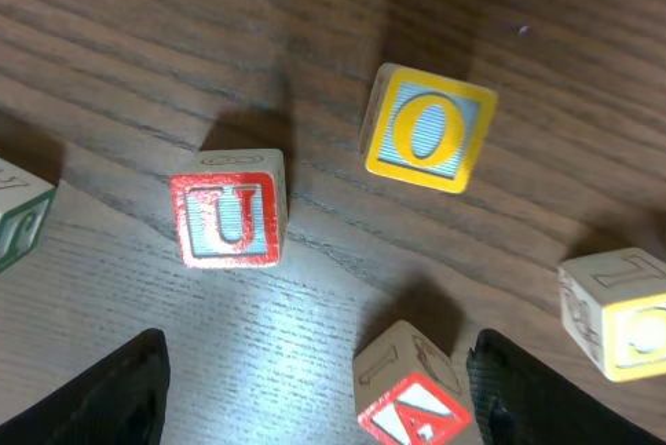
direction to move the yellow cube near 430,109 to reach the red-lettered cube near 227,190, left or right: left
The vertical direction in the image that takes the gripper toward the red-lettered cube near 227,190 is up.
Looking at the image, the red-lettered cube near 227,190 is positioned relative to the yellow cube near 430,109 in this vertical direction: down.
